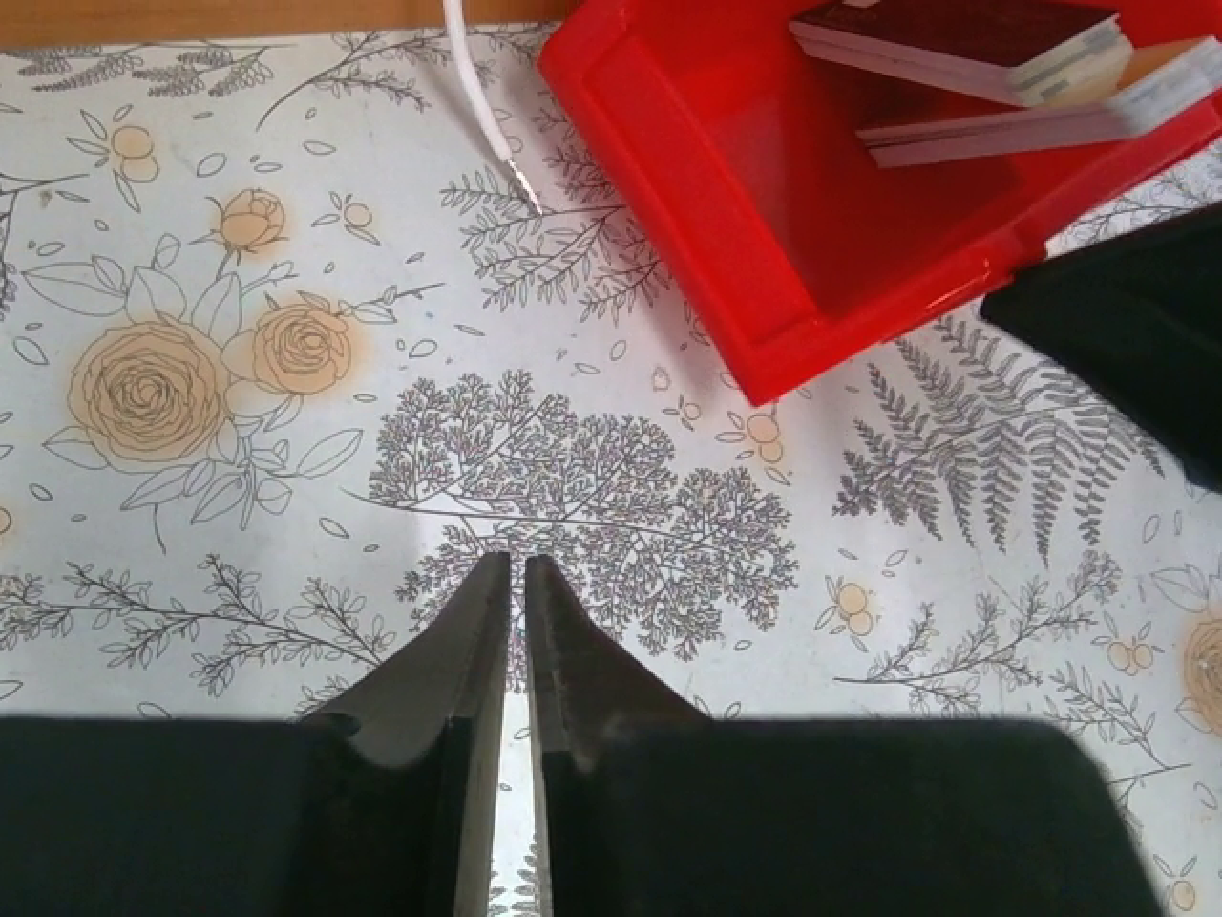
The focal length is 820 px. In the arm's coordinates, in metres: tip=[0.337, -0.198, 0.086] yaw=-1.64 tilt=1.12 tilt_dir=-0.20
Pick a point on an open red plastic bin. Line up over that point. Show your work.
Open red plastic bin: pixel (674, 213)
Where the gripper would land: (447, 599)
Gap right in the image ≈ 0.058 m
Gap up in the image ≈ 0.109 m
Image right, in the arm's axes = (cos(yaw), sin(yaw)) = (cos(-1.64), sin(-1.64)) = (-0.069, -0.998)
Image up, in the arm's axes = (-sin(yaw), cos(yaw)) = (0.998, -0.069)
Move = gap right × image right + gap up × image up = 0.058 × (-0.069, -0.998) + 0.109 × (0.998, -0.069) = (0.105, -0.065) m
New position = tip + move = (0.337, -0.198) + (0.105, -0.065) = (0.442, -0.263) m
Length of the move = √(0.105² + (-0.065)²) = 0.123 m
Lined up already (within 0.02 m)? 0.123 ≥ 0.02, so no
